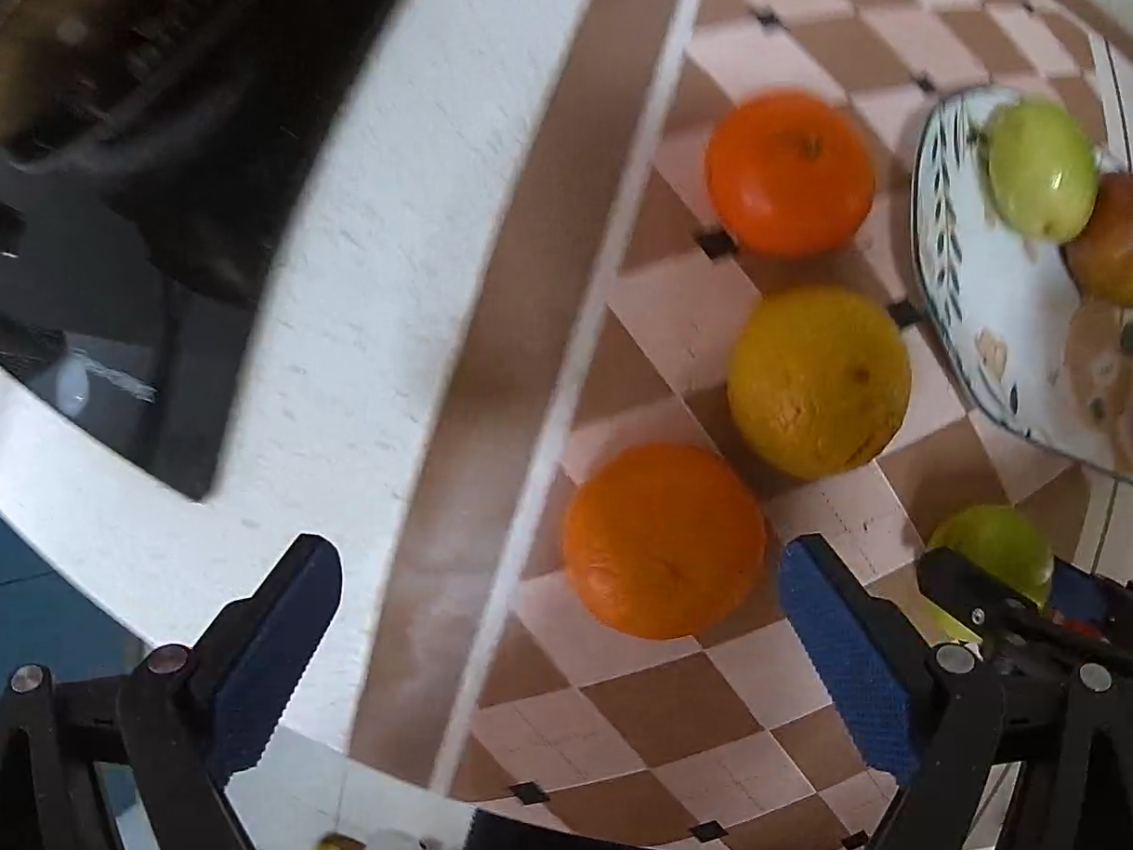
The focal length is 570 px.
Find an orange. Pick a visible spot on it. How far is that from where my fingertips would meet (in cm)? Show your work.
Where the fingertips would meet: pixel (557, 523), depth ≈ 13.1 cm
Orange: pixel (661, 540), depth ≈ 15.3 cm
Forward = object depth − fingertip depth = 15.3 − 13.1 = 2.2 cm
Right of the fingertips ≈ 2.9 cm
Down from the fingertips ≈ 1.1 cm
Straight-line distance = √(forward² + right² + down²) = √(2.2² + 2.9² + 1.1²) = 3.8 cm
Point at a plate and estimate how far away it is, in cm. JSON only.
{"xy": [1009, 322], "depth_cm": 18.6}
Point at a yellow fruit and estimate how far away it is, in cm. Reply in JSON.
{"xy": [819, 378], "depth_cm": 14.4}
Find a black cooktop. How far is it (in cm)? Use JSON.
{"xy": [201, 266], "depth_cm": 21.7}
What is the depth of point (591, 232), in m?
0.209
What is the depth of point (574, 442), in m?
0.204
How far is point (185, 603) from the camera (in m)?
0.212
